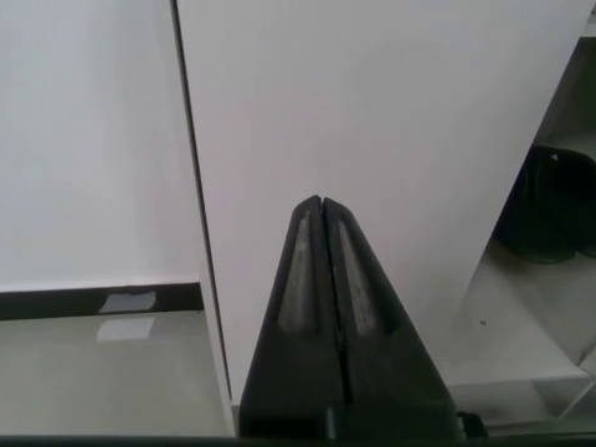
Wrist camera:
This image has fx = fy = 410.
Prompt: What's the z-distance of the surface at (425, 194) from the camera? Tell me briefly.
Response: Roughly 0.331 metres.

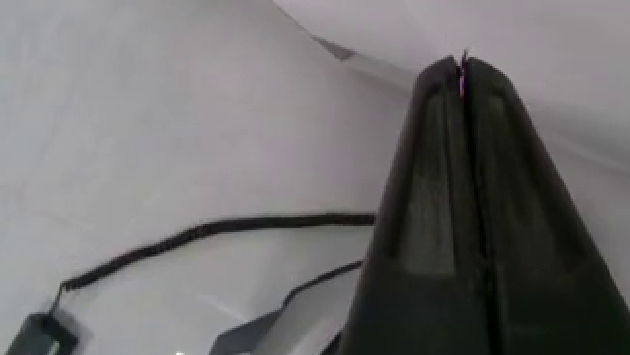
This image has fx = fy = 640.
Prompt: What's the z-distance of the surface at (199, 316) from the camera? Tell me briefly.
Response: Roughly 1.225 metres.

